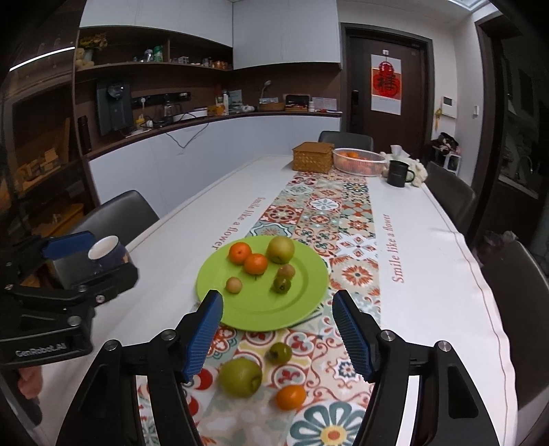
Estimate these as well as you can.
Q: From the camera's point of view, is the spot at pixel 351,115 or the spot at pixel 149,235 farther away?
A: the spot at pixel 351,115
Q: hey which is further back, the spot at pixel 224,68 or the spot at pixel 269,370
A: the spot at pixel 224,68
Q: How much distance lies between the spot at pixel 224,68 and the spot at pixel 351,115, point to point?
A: 4.7 ft
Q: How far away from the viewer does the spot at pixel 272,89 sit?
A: 6.0 ft
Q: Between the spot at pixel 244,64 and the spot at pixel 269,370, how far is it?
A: 7.3 ft
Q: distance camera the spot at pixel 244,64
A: 4.9 ft
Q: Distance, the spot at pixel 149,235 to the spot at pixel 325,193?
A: 1.8 ft
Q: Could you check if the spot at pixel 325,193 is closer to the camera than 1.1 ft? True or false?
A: false
